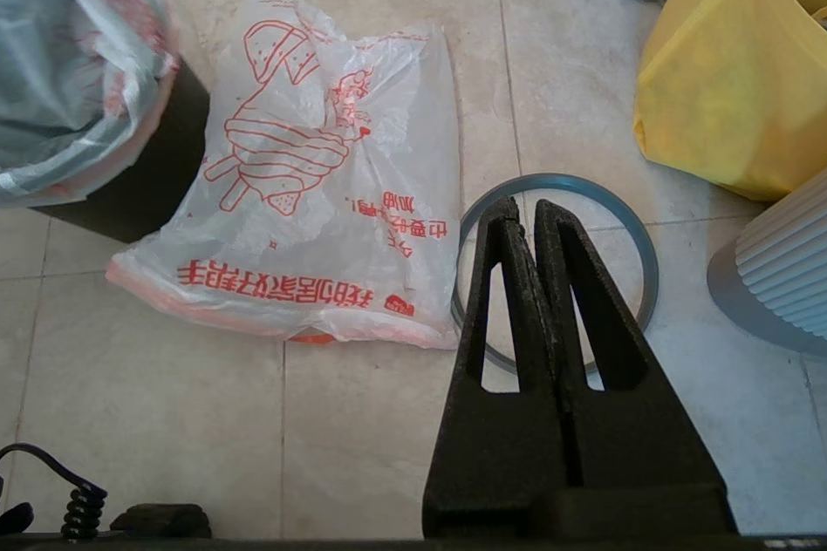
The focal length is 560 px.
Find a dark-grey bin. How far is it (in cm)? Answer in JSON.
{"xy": [149, 185], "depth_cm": 55.8}
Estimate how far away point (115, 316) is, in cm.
67.5
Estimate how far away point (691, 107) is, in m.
0.64
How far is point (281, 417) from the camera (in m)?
0.64
